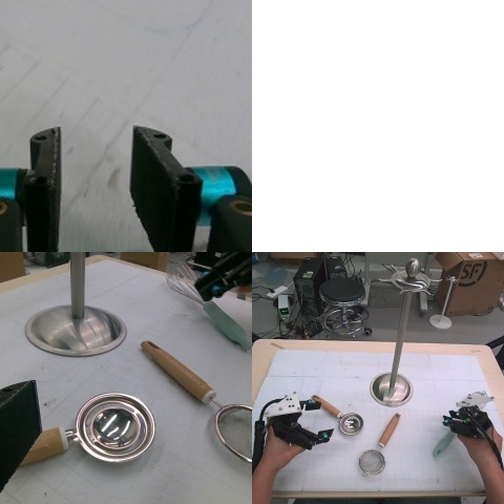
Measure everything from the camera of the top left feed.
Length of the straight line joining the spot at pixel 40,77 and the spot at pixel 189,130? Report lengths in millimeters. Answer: 80 millimeters.
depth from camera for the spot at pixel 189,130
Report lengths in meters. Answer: 0.171 meters.
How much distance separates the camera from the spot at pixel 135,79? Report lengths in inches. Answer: 7.1 inches.
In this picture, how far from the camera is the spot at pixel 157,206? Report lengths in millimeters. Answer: 83 millimeters.
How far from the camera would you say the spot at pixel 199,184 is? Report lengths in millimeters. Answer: 75 millimeters.
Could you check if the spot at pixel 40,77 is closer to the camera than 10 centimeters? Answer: No.
